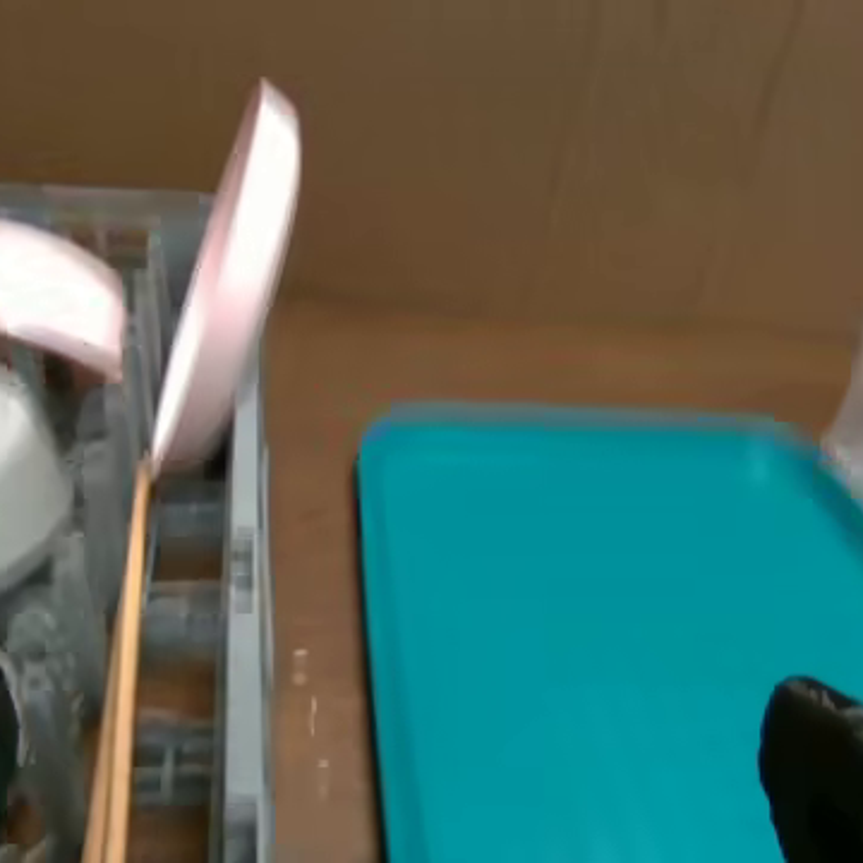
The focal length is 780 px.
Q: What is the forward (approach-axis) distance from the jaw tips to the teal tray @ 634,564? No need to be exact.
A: approximately 27 cm
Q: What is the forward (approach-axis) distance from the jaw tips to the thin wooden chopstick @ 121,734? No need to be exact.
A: approximately 12 cm
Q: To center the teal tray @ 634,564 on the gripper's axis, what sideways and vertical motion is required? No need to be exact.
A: right: 13 cm / down: 17 cm
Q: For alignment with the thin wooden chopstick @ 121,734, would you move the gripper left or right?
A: left
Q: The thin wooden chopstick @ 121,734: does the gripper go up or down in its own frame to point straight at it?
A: down
